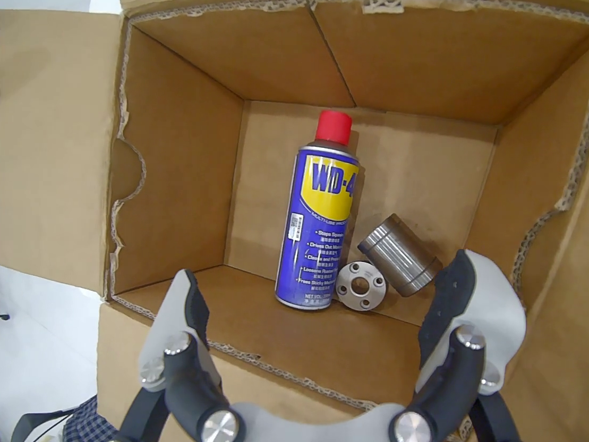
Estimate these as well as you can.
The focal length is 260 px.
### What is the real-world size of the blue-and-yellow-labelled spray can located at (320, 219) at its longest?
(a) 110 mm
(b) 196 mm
(b) 196 mm

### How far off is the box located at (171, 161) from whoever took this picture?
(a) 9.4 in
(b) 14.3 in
(a) 9.4 in

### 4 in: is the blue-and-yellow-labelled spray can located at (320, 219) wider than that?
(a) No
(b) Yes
(a) No

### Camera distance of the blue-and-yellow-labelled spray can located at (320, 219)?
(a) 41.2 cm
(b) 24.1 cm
(b) 24.1 cm

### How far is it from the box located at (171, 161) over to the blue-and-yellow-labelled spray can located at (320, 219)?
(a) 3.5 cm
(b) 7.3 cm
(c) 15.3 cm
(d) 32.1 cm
(c) 15.3 cm

